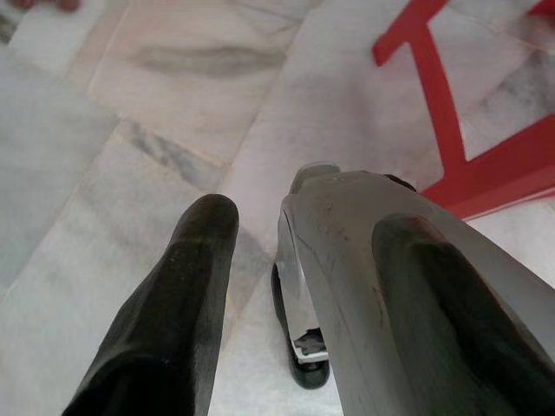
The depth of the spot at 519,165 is 0.35 m.
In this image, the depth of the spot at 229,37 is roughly 0.62 m.
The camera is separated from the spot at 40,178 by 0.58 m.
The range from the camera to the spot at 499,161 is 0.38 m.
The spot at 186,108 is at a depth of 0.60 m.
